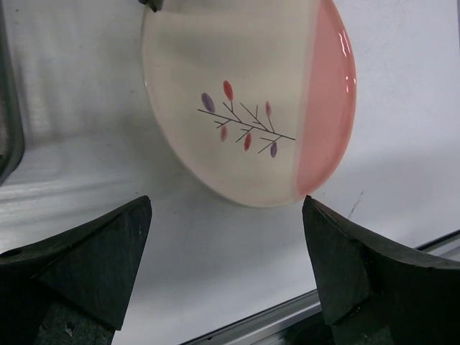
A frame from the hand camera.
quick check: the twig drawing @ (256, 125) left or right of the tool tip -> right
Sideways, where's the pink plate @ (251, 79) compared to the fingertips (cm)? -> right 1.8
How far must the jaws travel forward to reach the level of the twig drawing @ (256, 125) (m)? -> 0.107
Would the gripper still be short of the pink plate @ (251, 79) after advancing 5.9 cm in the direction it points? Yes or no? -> yes
